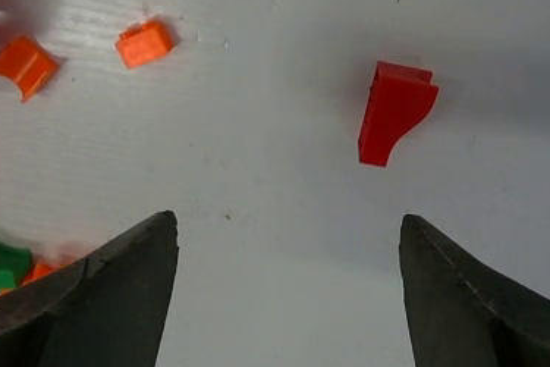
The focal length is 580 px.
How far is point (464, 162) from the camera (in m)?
0.211
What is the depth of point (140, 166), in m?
0.219
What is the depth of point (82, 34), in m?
0.196
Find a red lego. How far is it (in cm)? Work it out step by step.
Position in the image: (404, 93)
Opposite edges: (386, 164), (409, 68)
Span in pixels = √((409 - 386)² + (164 - 68)²) = 99 px
Physical span ≈ 3.3 cm
Depth = focal length · physical span / span in pixels = 580 · 3.3 / 99 = 19.3 cm
